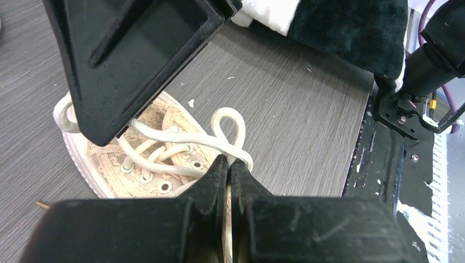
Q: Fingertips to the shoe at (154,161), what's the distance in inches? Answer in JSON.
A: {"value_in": 2.1}
